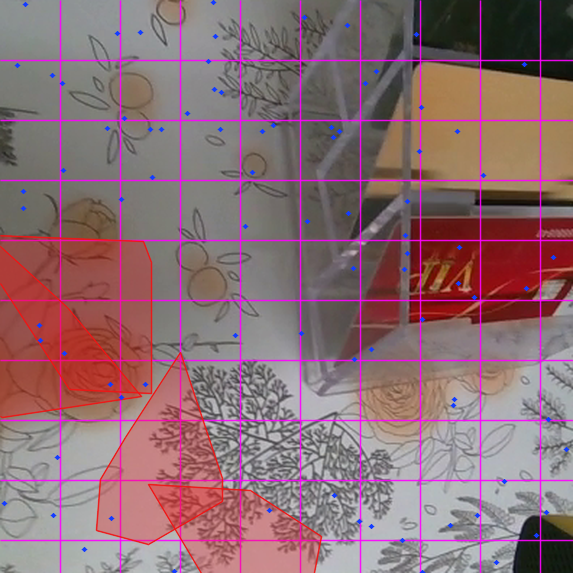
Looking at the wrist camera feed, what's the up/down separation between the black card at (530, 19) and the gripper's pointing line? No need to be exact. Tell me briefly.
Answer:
That's 3 in up, gripper frame.
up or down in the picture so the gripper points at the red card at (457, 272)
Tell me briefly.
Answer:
Go up.
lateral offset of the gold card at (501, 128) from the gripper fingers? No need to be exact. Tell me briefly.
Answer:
Approximately 3 in right.
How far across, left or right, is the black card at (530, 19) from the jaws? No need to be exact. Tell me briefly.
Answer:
It's 3 in right.
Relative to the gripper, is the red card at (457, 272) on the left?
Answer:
No
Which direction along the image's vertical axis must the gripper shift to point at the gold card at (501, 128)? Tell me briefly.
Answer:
Nudge it up.
